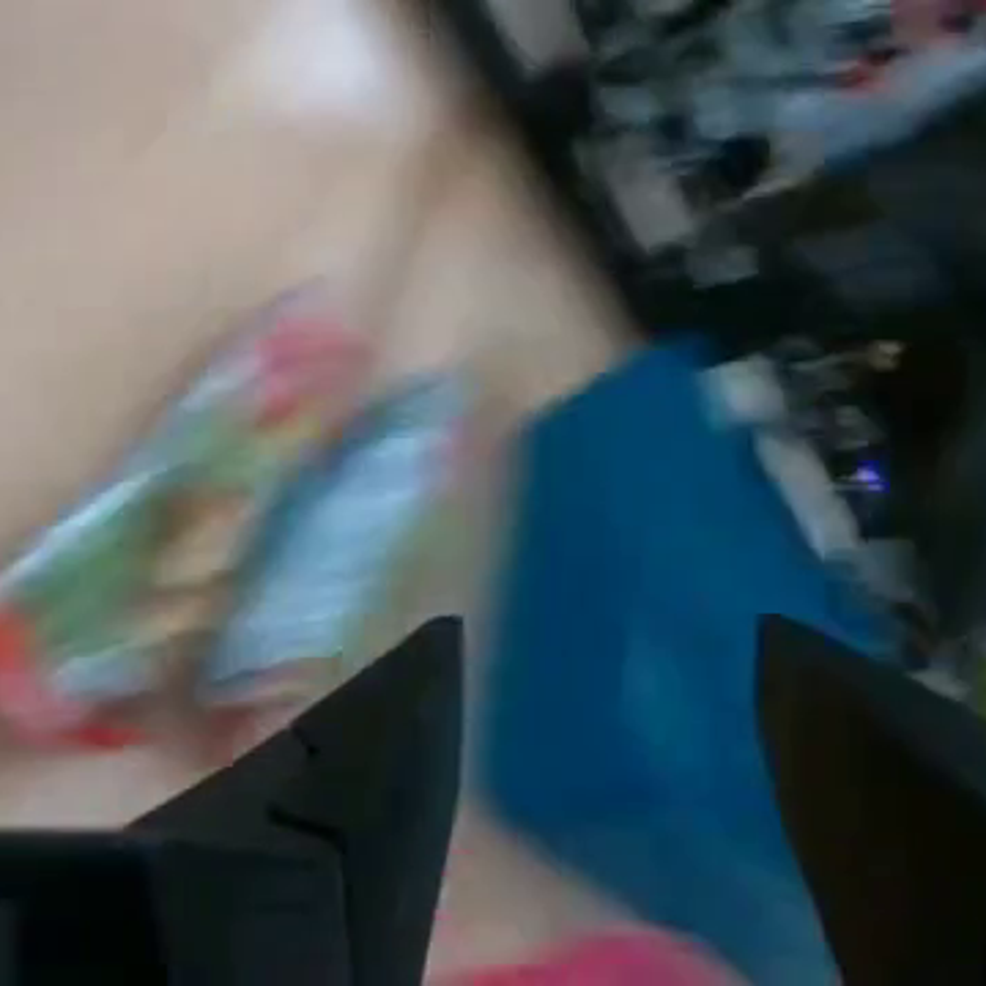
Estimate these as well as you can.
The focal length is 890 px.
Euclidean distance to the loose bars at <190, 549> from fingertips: 0.101 meters
